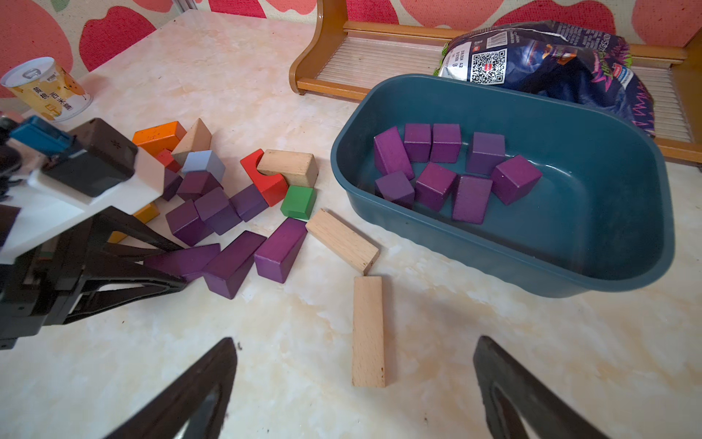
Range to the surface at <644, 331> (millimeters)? 186
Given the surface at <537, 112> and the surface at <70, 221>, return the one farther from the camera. surface at <537, 112>
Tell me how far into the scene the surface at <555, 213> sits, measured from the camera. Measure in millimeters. 238
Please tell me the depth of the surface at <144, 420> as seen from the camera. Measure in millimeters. 61
